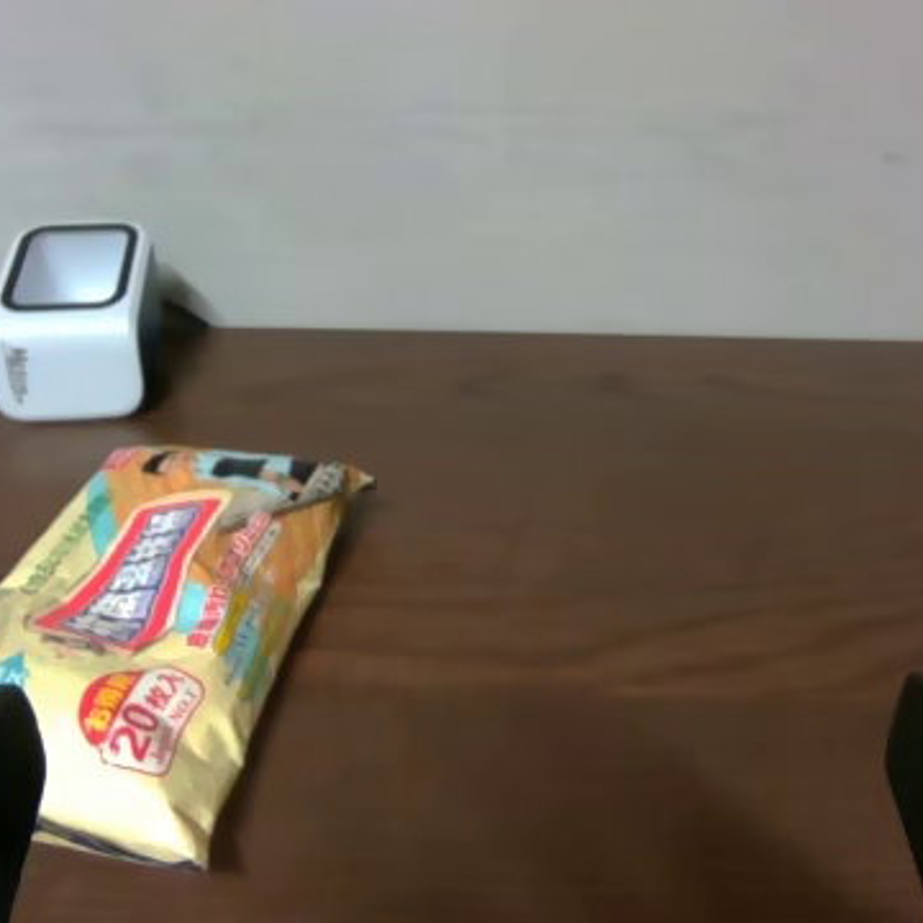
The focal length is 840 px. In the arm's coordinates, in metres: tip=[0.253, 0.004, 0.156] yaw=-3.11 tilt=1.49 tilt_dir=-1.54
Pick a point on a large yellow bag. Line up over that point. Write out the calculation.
Large yellow bag: pixel (162, 639)
Going straight down, the gripper lands: below the picture
Offset right in the picture: about -0.100 m
Offset up in the picture: about 0.151 m
Picture right, in the arm's axes = (cos(yaw), sin(yaw)) = (cos(-3.11), sin(-3.11)) = (-1.000, -0.032)
Picture up, in the arm's axes = (-sin(yaw), cos(yaw)) = (0.032, -1.000)
Move = offset right * picture right + offset up * picture up = -0.100 * (-1.000, -0.032) + 0.151 * (0.032, -1.000) = (0.105, -0.148) m
Goal = tip + move = (0.253, 0.004) + (0.105, -0.148) = (0.358, -0.144) m
Distance to move = sqrt(0.105^2 + (-0.148)^2) = 0.181 m
Lined up before moving (within 0.02 m)? 0.181 >= 0.02, so no
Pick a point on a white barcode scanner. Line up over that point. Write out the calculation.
White barcode scanner: pixel (67, 319)
Going straight down, the gripper lands: below the picture
Offset right in the picture: about -0.217 m
Offset up in the picture: about 0.373 m
Picture right, in the arm's axes = (cos(yaw), sin(yaw)) = (cos(-3.11), sin(-3.11)) = (-1.000, -0.032)
Picture up, in the arm's axes = (-sin(yaw), cos(yaw)) = (0.032, -1.000)
Move = offset right * picture right + offset up * picture up = -0.217 * (-1.000, -0.032) + 0.373 * (0.032, -1.000) = (0.229, -0.366) m
Goal = tip + move = (0.253, 0.004) + (0.229, -0.366) = (0.482, -0.362) m
Distance to move = sqrt(0.229^2 + (-0.366)^2) = 0.432 m
Lined up before moving (within 0.02 m)? 0.432 >= 0.02, so no
